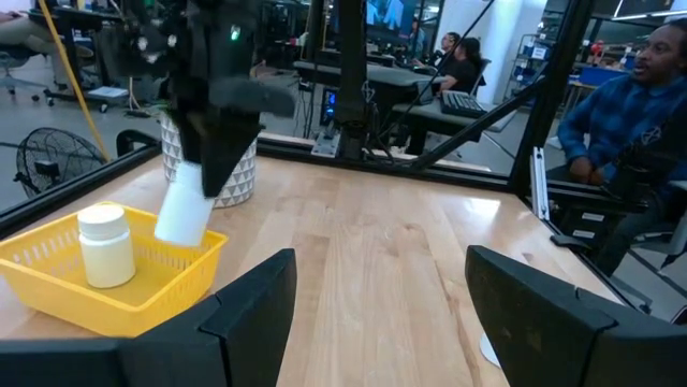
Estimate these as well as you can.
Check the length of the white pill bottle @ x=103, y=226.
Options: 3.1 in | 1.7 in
3.1 in
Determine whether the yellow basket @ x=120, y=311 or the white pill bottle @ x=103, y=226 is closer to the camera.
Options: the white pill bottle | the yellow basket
the yellow basket
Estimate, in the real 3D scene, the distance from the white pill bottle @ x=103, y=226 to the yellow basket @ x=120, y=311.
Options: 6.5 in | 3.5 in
3.5 in
